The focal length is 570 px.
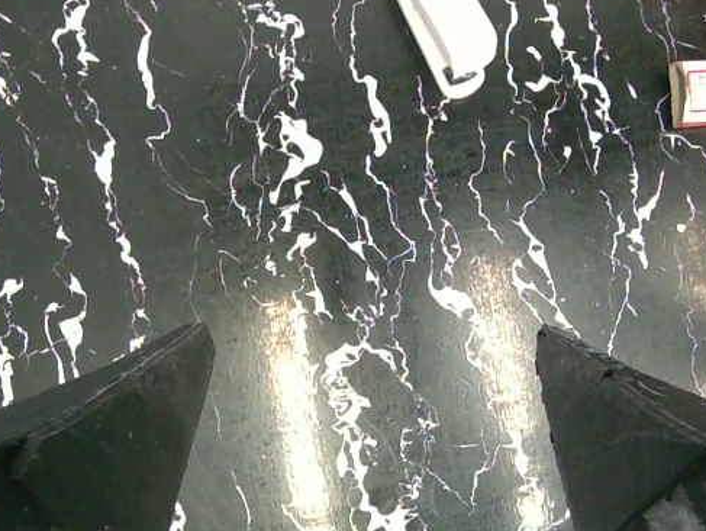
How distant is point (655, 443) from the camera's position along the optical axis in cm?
8.3

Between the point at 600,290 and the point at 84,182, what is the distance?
0.342m

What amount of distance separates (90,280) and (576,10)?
362 mm

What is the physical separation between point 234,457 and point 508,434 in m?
0.178

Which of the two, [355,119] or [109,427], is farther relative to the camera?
[355,119]

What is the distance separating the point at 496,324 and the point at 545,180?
9.9cm

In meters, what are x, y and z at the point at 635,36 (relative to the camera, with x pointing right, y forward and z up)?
(0.187, 0.361, 0.151)

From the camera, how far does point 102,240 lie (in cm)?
36.8

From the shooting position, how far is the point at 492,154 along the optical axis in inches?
14.30

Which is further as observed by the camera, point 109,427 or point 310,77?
point 310,77

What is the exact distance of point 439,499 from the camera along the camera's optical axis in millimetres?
364

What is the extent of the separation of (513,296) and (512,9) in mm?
188

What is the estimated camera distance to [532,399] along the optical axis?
363mm

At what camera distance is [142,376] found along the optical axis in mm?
108

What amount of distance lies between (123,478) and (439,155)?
301 millimetres

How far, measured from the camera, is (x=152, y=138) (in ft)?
1.207

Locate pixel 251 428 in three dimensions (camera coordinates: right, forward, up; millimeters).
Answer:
(-65, 367, -105)

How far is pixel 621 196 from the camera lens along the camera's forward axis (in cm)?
36.1

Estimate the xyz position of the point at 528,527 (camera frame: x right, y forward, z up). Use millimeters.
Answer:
(115, 363, -171)

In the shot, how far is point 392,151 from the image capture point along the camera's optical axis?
0.365m
